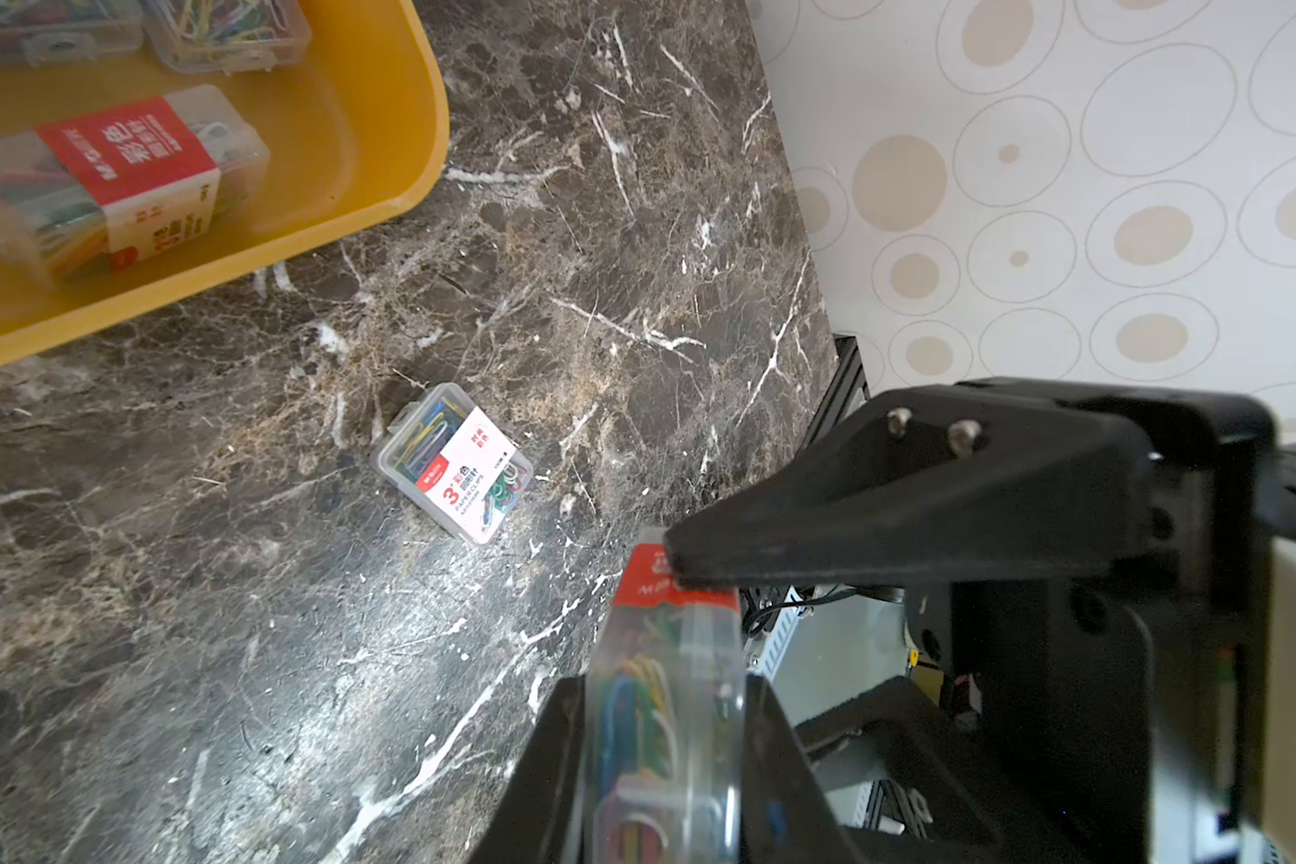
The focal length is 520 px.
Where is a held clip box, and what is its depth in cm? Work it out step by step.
Position in the image: (666, 690)
Endpoints: (585, 701), (744, 708)
Apparent size = √((744 − 585)² + (708 − 701)²) = 159 px
True size ≈ 2.3 cm
Depth = focal length × true size / apparent size = 520 × 2.3 / 159 = 7.5 cm
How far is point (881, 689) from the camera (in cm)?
15.0
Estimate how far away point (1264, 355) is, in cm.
54.6
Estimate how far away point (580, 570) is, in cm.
35.1
